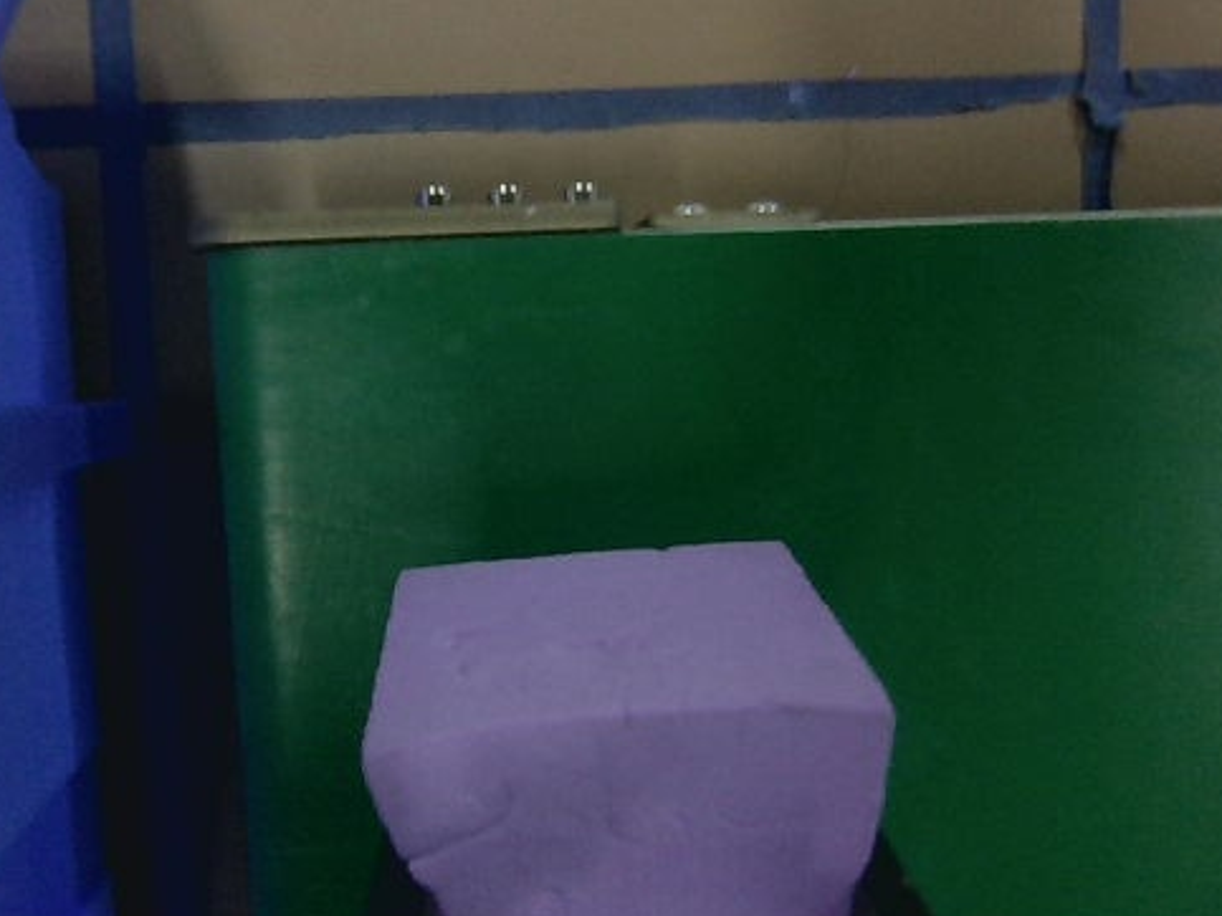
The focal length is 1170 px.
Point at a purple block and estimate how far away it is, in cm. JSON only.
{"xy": [628, 747], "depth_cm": 13.3}
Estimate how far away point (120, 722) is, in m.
0.279
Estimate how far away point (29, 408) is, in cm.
23.5
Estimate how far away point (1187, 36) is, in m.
0.287
